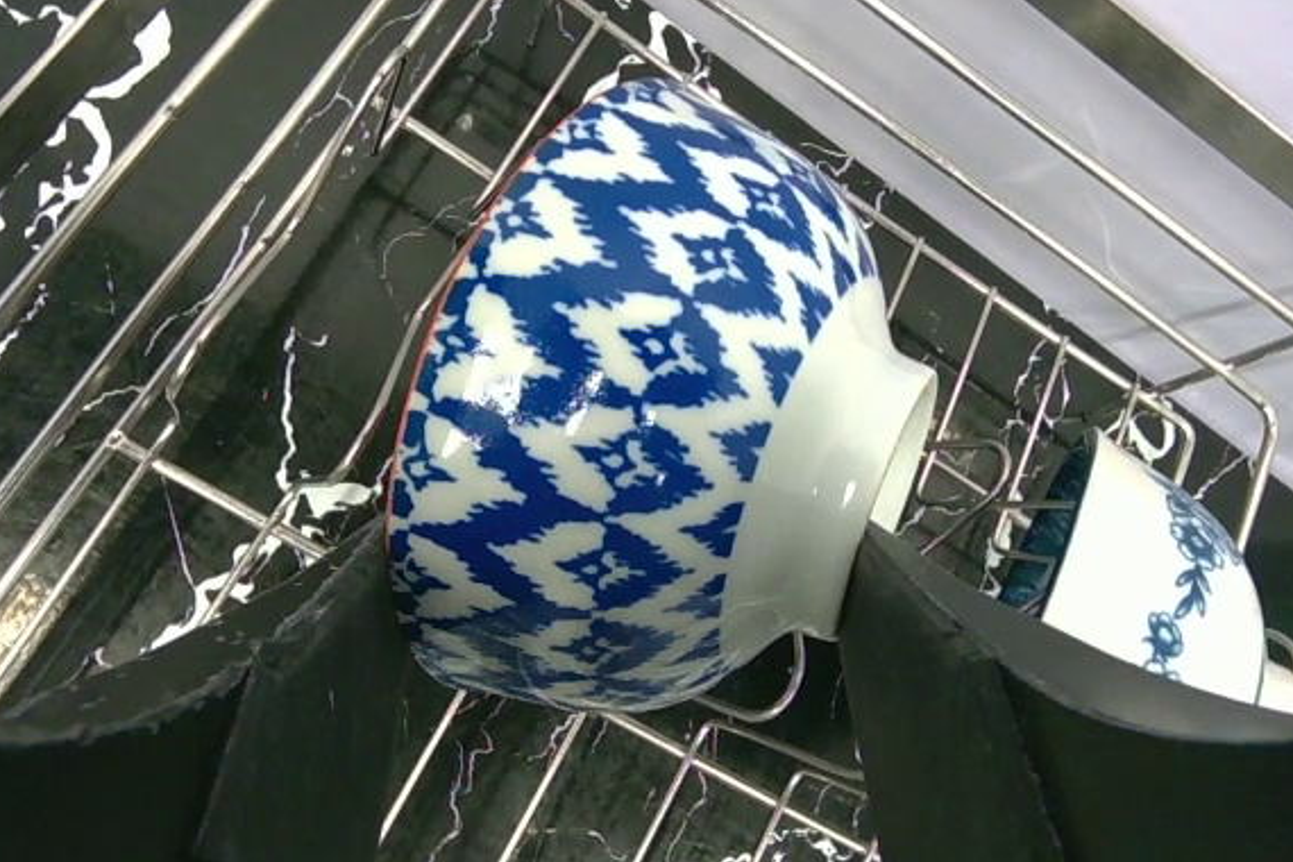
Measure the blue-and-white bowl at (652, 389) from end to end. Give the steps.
Real size ≈ 9.3 cm
Edge pixels: (543, 703), (781, 146)
Size in the image = sqrt((781 - 543)^2 + (703 - 146)^2) = 606 px
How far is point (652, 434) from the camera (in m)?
0.112
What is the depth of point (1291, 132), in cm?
21.9
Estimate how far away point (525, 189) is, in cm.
11.7
